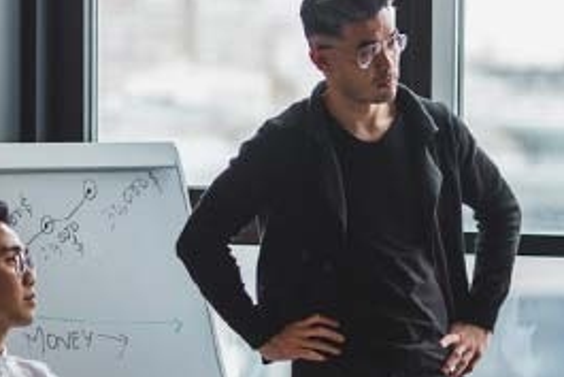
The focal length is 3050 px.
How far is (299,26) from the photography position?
7350 millimetres

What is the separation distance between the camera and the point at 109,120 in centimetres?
770

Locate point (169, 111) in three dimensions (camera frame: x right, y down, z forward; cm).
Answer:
(-28, -19, 758)

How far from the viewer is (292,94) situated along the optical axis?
7361 mm

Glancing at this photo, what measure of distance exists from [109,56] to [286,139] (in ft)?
5.55

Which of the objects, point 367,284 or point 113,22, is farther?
point 113,22

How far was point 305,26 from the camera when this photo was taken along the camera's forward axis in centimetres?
610

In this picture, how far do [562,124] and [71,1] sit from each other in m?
1.49

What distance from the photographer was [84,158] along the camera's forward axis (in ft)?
22.8

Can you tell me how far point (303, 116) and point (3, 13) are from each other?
1697 millimetres

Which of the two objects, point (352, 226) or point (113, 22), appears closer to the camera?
point (352, 226)

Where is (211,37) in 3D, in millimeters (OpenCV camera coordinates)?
(-171, -369, 7461)

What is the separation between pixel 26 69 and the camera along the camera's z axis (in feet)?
25.2

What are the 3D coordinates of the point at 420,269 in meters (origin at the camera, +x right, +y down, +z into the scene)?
(0.27, 0.16, 6.02)

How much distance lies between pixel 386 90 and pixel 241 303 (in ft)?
1.82

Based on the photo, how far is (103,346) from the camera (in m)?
6.85

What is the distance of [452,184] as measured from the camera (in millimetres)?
6138

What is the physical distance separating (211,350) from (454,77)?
0.84 metres

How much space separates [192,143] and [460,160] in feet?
4.80

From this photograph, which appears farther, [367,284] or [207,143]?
[207,143]

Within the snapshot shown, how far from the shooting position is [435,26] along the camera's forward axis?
23.0ft
